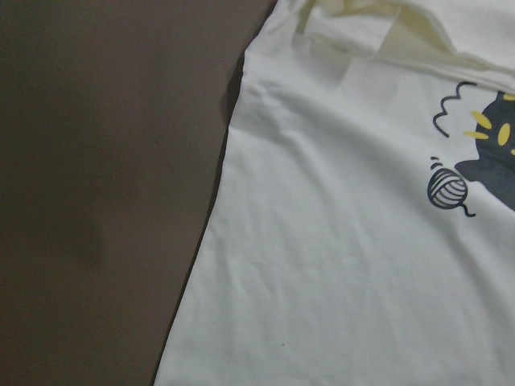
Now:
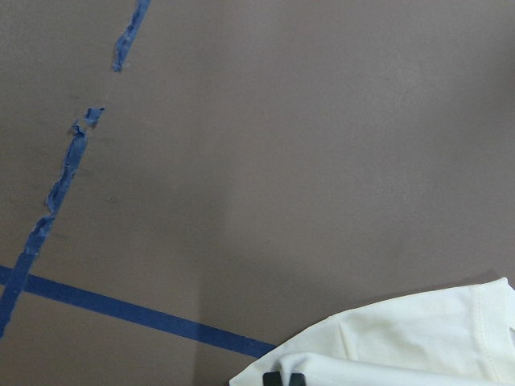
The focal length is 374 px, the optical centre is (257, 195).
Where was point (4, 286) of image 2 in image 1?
out of view
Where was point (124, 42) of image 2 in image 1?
out of view
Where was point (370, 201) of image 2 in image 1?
out of view
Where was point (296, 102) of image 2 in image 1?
out of view
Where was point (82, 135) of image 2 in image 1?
out of view
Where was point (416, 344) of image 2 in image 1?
out of view
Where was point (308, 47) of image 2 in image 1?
out of view
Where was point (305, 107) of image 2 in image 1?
out of view
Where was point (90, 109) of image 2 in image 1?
out of view
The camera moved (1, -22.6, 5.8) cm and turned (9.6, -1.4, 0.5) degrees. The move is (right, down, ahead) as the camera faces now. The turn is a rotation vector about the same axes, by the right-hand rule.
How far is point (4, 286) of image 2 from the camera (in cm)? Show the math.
Match in image 1: out of view, so can't triangulate
Depth by eye ≈ 21.2 cm
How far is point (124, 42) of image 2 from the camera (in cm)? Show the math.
Match in image 1: out of view, so can't triangulate
Depth by eye ≈ 25.6 cm
